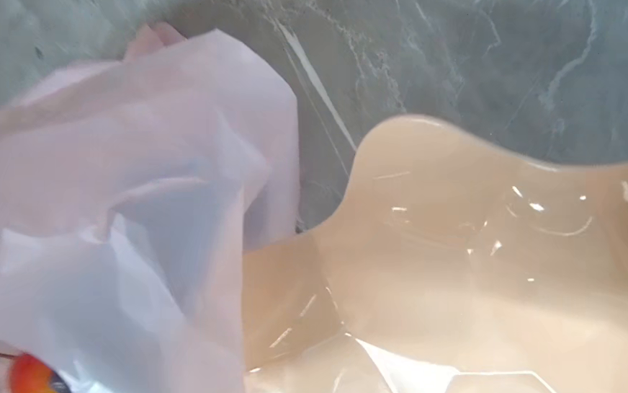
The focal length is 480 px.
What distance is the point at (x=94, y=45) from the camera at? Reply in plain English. 43.1 cm, roughly.
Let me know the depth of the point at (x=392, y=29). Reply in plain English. The depth is 24.8 cm.
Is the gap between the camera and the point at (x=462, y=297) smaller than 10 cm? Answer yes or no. No.
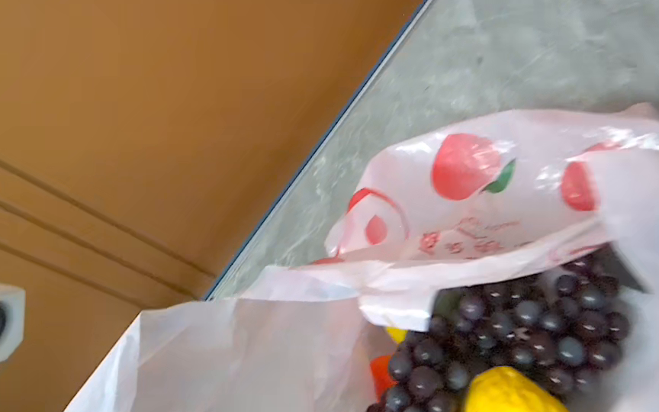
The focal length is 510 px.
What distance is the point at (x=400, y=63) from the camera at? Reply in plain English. 62.9 cm, roughly.
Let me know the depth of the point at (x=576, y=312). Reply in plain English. The depth is 35.4 cm.
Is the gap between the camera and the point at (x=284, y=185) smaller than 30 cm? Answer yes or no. No.
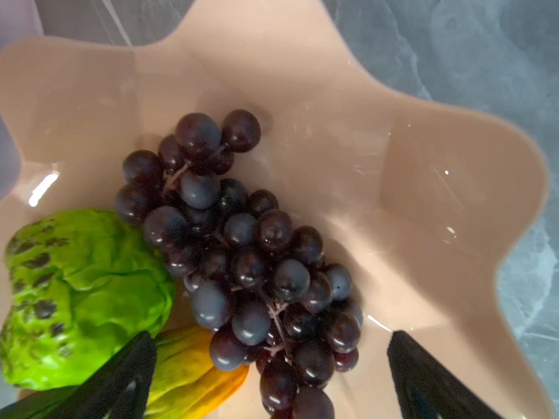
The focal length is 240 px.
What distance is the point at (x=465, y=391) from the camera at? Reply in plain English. 6.7 cm, roughly.
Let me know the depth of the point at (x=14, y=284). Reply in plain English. The depth is 8.9 cm.
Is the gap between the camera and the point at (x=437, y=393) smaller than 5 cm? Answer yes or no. No.
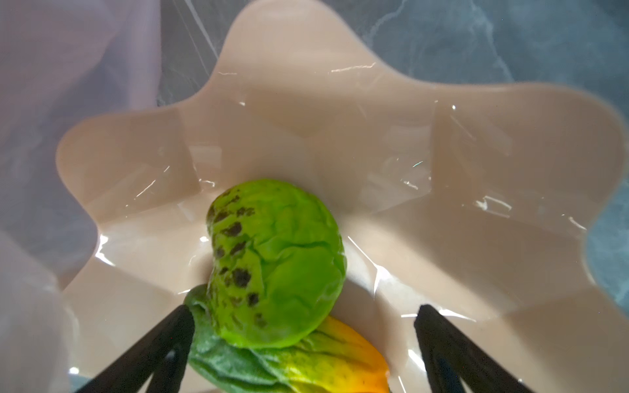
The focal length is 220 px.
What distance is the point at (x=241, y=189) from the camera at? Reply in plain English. 9.9 cm, roughly.
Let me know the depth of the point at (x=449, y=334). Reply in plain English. The depth is 7.5 cm.
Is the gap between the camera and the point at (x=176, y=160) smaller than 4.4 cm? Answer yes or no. No.
